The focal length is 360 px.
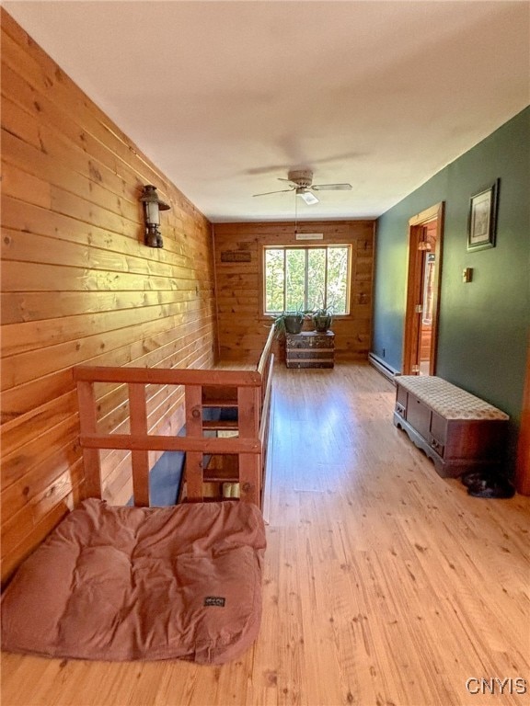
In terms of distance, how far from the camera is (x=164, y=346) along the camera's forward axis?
3.47 meters

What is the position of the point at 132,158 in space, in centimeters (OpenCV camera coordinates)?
(-100, -146, 272)

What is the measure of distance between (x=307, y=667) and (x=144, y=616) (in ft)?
2.05

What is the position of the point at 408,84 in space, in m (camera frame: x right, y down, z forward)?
(0.80, -1.50, 2.02)

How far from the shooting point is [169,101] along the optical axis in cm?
218

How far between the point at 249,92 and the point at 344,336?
4.97 m

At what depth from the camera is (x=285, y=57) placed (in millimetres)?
1768

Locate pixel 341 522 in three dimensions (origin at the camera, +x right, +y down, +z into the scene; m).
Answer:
(0.45, 0.98, 2.10)

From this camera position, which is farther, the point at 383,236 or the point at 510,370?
the point at 383,236

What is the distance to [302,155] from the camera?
10.1ft

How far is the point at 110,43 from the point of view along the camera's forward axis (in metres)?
1.66

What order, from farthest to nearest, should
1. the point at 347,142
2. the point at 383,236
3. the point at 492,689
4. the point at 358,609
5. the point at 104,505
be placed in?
1. the point at 383,236
2. the point at 347,142
3. the point at 104,505
4. the point at 358,609
5. the point at 492,689

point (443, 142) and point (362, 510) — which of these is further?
point (443, 142)

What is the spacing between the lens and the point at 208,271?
5.96m

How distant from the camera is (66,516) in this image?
181cm

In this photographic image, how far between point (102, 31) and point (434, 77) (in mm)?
1679

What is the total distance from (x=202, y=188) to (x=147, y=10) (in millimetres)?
2732

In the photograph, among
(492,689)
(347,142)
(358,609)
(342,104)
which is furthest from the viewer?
(347,142)

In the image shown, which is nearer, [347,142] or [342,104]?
[342,104]

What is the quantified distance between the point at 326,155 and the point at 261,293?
11.7 ft

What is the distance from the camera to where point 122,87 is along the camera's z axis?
2.01 metres

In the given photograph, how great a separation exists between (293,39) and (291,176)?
196 centimetres

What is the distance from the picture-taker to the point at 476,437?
8.19ft
